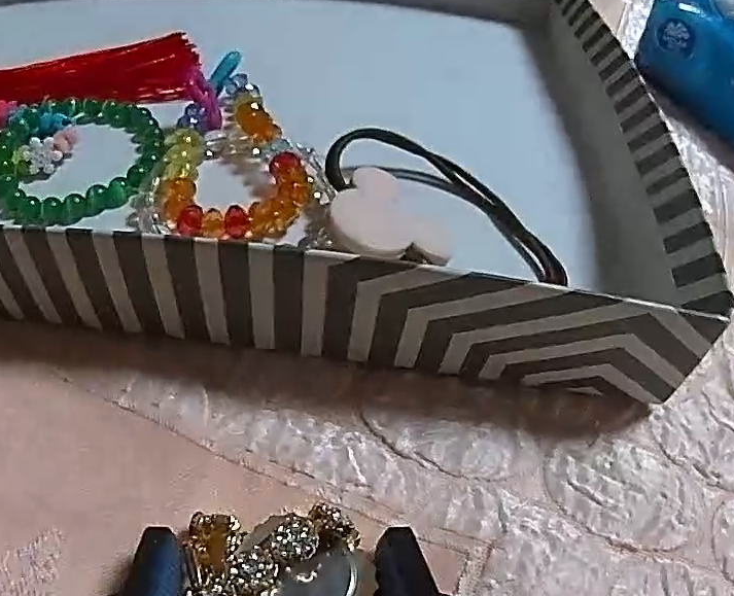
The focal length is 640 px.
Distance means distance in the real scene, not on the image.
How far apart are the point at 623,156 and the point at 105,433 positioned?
17.9 cm

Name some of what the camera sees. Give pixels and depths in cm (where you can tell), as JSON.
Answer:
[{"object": "rainbow bead bracelet", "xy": [230, 183]}, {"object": "white pendant", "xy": [389, 209], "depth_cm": 17.4}, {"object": "gold rhinestone watch", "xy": [260, 590], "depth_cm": 10.9}]

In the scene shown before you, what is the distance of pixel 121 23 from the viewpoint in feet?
0.875

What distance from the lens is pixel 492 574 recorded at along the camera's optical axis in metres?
0.122

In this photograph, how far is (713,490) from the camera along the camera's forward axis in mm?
142

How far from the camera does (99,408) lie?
13.6cm

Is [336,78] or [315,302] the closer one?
[315,302]

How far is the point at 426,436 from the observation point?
0.142 meters

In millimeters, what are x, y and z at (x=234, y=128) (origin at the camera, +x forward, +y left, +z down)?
(200, 42, -56)

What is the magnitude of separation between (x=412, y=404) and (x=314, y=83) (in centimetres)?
14.2

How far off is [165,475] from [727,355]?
0.535 feet

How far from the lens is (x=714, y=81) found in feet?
0.813

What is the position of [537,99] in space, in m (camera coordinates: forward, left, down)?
(0.248, -0.072, -0.082)

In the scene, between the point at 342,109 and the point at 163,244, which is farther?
the point at 342,109

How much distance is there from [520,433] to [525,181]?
0.095 m

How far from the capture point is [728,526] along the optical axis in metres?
0.135

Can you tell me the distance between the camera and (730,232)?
0.214 metres

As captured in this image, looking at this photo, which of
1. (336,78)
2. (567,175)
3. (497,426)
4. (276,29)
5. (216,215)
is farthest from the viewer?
(276,29)
